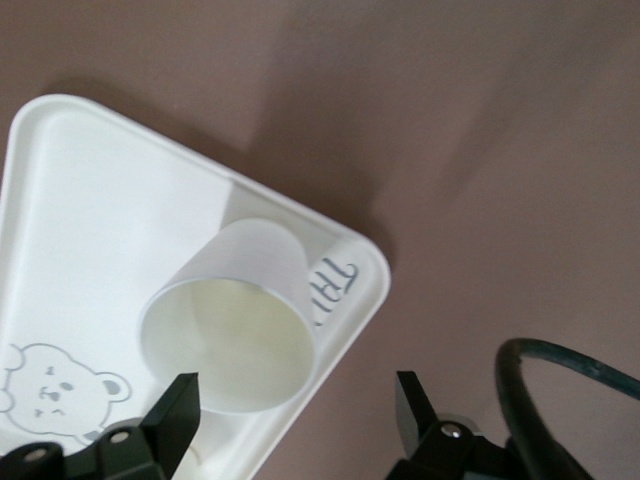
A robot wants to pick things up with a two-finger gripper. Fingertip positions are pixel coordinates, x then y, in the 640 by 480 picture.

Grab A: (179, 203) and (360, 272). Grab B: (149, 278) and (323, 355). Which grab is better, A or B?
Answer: B

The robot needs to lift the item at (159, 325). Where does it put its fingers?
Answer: [[148, 283], [333, 340]]

